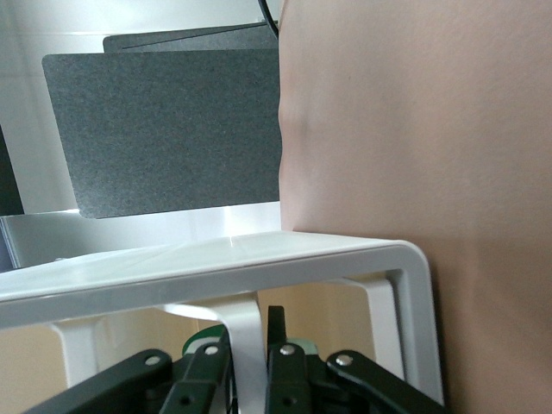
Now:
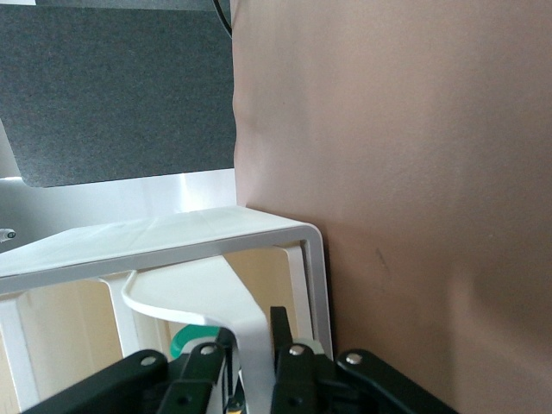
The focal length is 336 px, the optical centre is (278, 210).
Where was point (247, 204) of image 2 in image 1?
[295, 228]
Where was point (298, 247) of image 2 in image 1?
[385, 282]
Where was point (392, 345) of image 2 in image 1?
out of view
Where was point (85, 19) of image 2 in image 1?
[143, 62]
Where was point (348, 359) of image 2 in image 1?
on the gripper
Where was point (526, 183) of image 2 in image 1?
out of view
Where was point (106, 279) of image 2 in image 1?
[63, 325]
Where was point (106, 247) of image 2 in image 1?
[85, 273]
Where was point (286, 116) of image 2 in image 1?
[353, 93]
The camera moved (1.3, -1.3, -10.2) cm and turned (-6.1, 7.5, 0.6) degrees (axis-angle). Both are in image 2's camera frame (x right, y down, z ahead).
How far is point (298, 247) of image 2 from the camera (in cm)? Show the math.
In image 1: (385, 282)
Lens distortion: small
Without the rotation = (385, 282) rotated by (6.1, -7.5, -0.6) degrees = (337, 243)
Shift in x = 337 - 298 = 39 px
Pixels from centre = 337 - 278 = 59 px
Depth = (focal length * move right - pixels from centre * move ahead) / shift = (336 * 1.3 - 59 * (-10.2)) / 39 = (436.8 - (-601.8)) / 39 = 1038.6 / 39 = 26.6 cm
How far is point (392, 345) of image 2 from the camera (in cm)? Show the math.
In image 1: out of view, so can't triangulate
Depth ~ 19.6 cm
